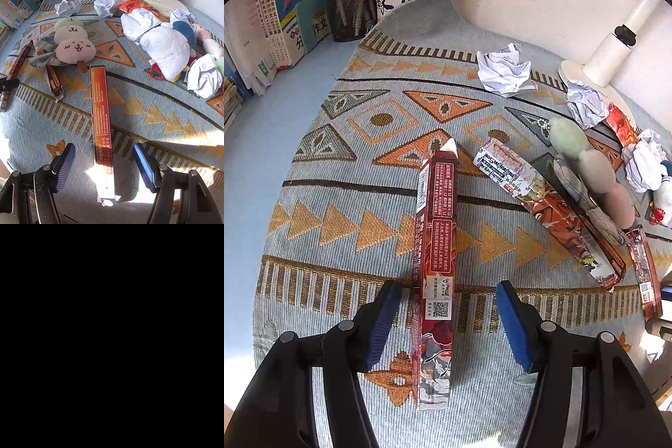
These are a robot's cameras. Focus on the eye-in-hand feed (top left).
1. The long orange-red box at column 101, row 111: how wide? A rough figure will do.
2 cm
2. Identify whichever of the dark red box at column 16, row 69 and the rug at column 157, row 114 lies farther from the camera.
the dark red box
